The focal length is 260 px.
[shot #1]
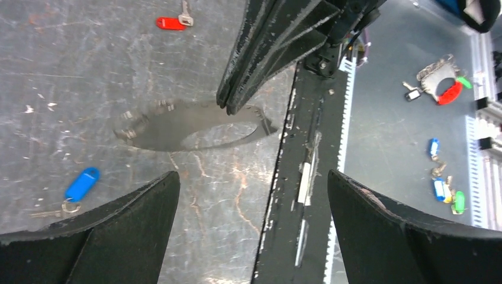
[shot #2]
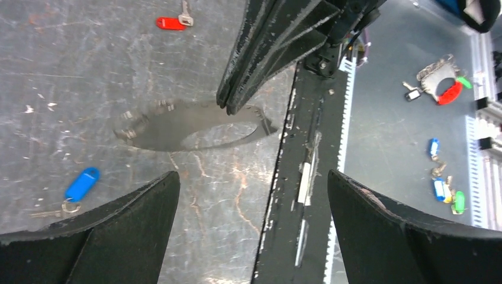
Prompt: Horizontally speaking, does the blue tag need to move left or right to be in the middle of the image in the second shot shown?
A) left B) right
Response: B

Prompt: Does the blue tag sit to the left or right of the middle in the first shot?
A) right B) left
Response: B

